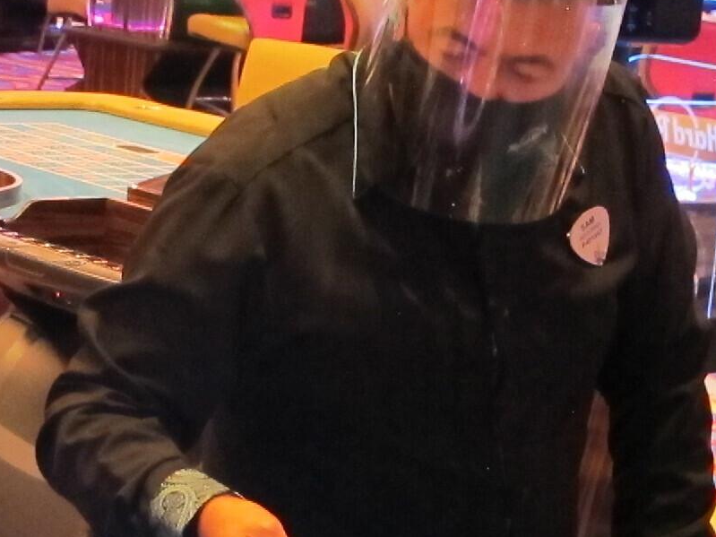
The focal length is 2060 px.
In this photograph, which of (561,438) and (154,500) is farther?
(561,438)

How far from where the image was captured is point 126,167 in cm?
442

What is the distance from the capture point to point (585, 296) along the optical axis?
1.86 m

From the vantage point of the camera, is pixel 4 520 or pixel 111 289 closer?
pixel 111 289

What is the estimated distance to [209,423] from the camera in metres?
1.97

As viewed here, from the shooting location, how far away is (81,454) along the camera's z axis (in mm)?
1655

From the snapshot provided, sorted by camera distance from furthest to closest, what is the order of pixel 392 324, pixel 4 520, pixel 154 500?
pixel 4 520 → pixel 392 324 → pixel 154 500

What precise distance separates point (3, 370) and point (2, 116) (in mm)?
2165

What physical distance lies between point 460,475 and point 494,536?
66 mm

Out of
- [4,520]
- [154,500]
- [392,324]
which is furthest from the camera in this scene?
[4,520]

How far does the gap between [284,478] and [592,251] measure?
35cm

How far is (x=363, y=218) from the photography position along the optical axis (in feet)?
5.93

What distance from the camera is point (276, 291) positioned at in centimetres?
181

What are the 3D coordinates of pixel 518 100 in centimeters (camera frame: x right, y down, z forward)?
(13, -13, 168)

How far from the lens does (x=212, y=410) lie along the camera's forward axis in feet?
6.04

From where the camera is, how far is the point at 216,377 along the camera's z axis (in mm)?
1813

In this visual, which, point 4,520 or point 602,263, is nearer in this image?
point 602,263

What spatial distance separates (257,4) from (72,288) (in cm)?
623

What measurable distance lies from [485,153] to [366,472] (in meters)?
0.33

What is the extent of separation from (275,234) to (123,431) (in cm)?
25

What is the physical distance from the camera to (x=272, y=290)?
1814 millimetres

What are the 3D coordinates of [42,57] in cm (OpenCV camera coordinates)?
(-204, -137, 1334)

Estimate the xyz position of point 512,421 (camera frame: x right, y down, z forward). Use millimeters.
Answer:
(138, 138, 1861)
